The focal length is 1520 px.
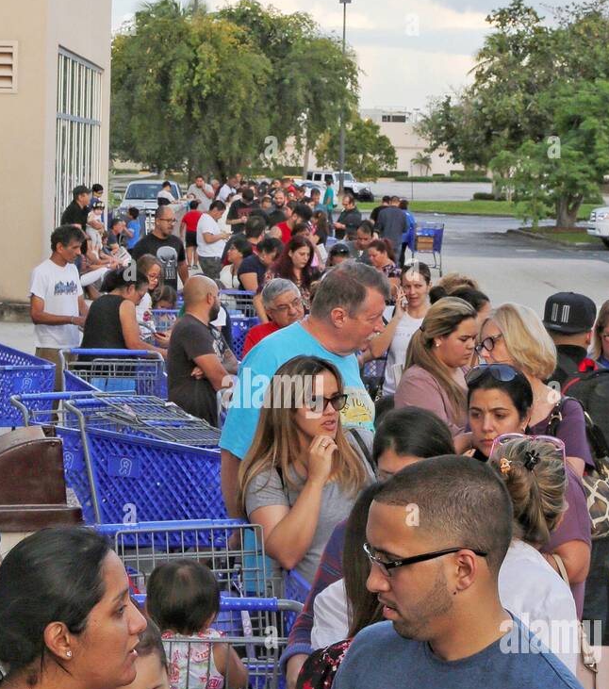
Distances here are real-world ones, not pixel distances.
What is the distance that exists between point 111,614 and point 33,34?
21.6 meters

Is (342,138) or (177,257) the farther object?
(342,138)

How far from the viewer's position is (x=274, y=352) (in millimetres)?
6704

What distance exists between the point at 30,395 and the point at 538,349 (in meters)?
3.45

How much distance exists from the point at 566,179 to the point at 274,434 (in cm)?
4648

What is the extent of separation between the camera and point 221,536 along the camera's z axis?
5.88 m

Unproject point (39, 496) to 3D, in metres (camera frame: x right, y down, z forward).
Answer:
(-1.57, 0.89, 8.92)

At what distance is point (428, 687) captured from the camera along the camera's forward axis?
9.69 ft

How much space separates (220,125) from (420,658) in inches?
2021

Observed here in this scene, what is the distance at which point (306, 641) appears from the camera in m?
4.54

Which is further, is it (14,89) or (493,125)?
(493,125)

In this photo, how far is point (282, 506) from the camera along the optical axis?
18.5 ft

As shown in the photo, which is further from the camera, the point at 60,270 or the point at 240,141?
the point at 240,141

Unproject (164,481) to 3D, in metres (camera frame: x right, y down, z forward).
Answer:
(-0.67, 0.65, 7.23)

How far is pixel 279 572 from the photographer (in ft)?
18.8

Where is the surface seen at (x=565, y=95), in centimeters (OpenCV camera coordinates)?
(870, -829, 5161)

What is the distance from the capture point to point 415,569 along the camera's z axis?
2999mm

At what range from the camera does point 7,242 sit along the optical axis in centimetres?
2369

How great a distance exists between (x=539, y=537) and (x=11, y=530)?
467cm

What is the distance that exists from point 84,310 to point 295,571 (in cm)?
828

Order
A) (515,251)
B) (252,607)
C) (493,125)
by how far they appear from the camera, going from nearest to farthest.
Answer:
(252,607), (515,251), (493,125)

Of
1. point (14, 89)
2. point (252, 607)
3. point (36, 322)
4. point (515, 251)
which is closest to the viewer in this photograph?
point (252, 607)

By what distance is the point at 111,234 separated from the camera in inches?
1066
